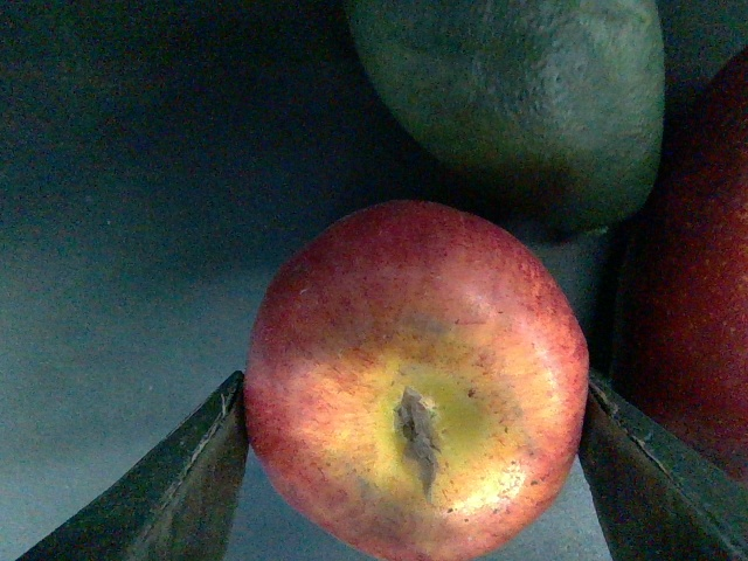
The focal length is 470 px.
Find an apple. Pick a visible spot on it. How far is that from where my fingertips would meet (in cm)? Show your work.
Where the fingertips would meet: at (410, 390), depth: about 10.0 cm
Apple: at (409, 373), depth: about 7.5 cm
Ahead = object depth - fingertip depth = 7.5 - 10.0 = -2.5 cm
Right of the fingertips: about -0.2 cm
Down from the fingertips: about -0.8 cm
Straight-line distance = sqrt(ahead^2 + right^2 + down^2) = sqrt((-2.5)^2 + (-0.2)^2 + (-0.8)^2) = 2.6 cm
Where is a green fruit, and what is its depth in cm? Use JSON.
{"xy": [516, 105], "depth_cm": 8.3}
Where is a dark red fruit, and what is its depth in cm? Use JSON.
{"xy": [701, 257], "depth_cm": 8.7}
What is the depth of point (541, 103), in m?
0.082
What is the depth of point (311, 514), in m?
0.082
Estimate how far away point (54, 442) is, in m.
0.146
